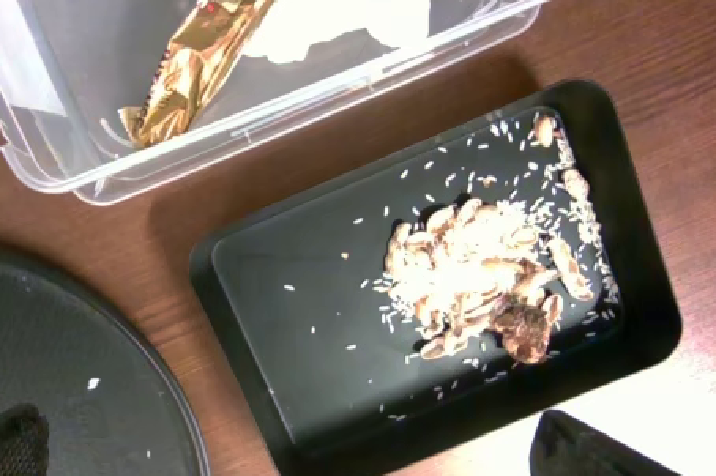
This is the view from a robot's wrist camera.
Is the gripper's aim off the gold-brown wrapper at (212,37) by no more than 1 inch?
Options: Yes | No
No

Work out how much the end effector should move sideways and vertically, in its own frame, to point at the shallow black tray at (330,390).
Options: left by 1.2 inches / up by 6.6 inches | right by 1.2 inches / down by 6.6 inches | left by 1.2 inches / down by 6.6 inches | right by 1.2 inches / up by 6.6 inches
right by 1.2 inches / down by 6.6 inches

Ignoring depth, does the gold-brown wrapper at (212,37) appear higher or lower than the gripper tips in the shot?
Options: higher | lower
higher

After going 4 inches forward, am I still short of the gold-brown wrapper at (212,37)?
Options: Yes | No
Yes

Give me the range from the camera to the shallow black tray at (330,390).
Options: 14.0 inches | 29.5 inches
14.0 inches

